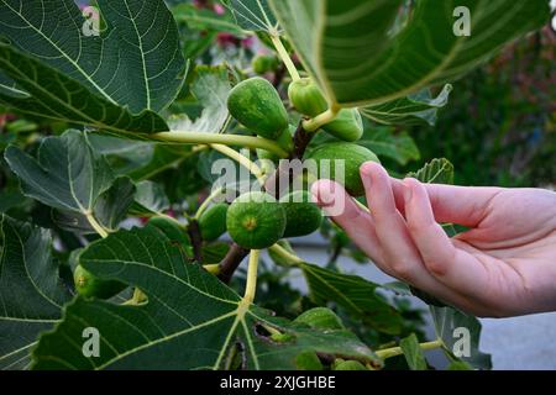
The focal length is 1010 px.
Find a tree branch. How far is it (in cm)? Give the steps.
Pixel: (271, 188)
Endpoints: (221, 279), (305, 131)
Span in the image = sqrt((305 - 221)^2 + (279 - 131)^2) = 170 px
Physical span ≈ 9.2 cm
Distance from the camera = focal length * physical span / span in the image = 1010 * 9.2 / 170 = 54.7 cm
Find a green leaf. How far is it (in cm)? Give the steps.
Pixel: (177, 317)
Endpoints: (68, 305), (377, 359)
Span in the image = sqrt((377 - 68)^2 + (359 - 305)^2) = 314 px
Physical span ≈ 14.3 cm
Distance from the camera = focal length * physical span / span in the image = 1010 * 14.3 / 314 = 46.0 cm
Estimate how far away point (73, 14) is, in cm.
50.2
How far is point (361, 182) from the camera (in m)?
0.492
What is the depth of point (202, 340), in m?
0.461
